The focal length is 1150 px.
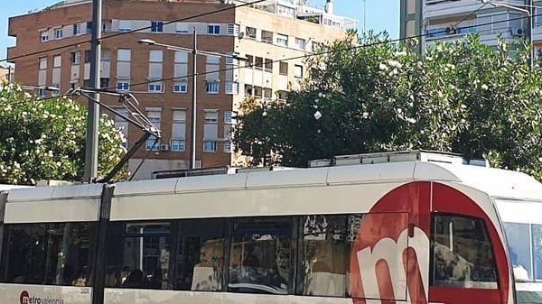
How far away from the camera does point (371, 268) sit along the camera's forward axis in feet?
53.5

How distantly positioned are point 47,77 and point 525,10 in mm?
52855

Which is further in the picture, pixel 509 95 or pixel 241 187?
pixel 509 95

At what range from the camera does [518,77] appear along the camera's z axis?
3567 centimetres

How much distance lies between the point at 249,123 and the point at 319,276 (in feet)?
124

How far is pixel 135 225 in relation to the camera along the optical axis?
66.3ft

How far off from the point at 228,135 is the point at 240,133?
60.7ft

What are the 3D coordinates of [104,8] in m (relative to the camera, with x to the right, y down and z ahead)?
(-10.66, -9.20, 72.86)

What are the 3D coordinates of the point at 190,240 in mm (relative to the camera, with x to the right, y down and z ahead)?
(-1346, 1474, 19117)

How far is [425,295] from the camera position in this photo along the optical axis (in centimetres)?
1562

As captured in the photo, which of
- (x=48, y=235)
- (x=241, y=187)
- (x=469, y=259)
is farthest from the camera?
(x=48, y=235)

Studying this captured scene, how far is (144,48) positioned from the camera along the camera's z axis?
7276cm

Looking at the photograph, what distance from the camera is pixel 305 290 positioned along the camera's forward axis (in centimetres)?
1719

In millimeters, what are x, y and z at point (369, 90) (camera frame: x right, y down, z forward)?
(3014, -1885, 35543)

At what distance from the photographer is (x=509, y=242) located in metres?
15.4

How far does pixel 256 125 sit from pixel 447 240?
38.3 m

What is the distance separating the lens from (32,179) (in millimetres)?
37588

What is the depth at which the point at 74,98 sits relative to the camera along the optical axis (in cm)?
7214

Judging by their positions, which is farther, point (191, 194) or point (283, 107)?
point (283, 107)

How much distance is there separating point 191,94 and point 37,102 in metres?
34.5

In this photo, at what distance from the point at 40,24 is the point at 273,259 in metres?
63.4

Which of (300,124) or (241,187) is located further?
(300,124)

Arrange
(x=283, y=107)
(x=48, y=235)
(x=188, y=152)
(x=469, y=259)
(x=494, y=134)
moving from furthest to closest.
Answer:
1. (x=188, y=152)
2. (x=283, y=107)
3. (x=494, y=134)
4. (x=48, y=235)
5. (x=469, y=259)
